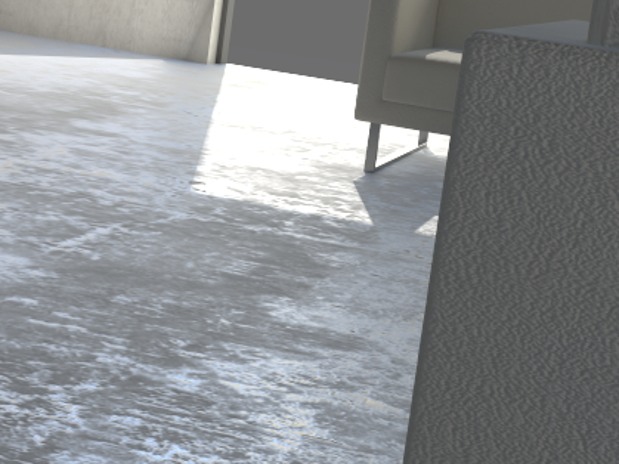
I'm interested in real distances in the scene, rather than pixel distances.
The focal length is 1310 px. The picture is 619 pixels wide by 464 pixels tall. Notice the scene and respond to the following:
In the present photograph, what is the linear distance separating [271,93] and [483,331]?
4705 millimetres

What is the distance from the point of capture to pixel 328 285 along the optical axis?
101 inches

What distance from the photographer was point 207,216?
3053 mm

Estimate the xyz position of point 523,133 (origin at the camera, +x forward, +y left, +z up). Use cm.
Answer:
(99, -16, 7)

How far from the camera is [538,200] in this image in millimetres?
992

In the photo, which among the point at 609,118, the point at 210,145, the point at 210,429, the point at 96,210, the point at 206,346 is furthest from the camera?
the point at 210,145

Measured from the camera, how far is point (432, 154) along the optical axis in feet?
14.8

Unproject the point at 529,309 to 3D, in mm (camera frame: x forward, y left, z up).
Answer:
(1008, -169, -60)

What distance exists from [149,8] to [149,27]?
10 cm

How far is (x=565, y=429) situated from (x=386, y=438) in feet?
2.65

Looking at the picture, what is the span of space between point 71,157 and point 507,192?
2.70 m

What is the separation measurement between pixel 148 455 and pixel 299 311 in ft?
2.45

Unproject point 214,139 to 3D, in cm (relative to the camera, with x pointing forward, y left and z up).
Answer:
(420, 30, 30)

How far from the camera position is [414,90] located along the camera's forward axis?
3846 mm

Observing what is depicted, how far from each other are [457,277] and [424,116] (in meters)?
2.88

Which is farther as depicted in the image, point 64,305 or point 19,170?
point 19,170

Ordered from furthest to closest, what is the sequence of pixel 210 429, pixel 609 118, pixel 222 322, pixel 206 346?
1. pixel 222 322
2. pixel 206 346
3. pixel 210 429
4. pixel 609 118

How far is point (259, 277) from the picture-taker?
101 inches

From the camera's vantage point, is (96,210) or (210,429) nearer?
(210,429)

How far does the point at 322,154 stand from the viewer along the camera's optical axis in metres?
4.19

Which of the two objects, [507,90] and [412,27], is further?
[412,27]

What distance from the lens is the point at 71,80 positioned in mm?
5208

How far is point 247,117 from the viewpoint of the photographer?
4.82m
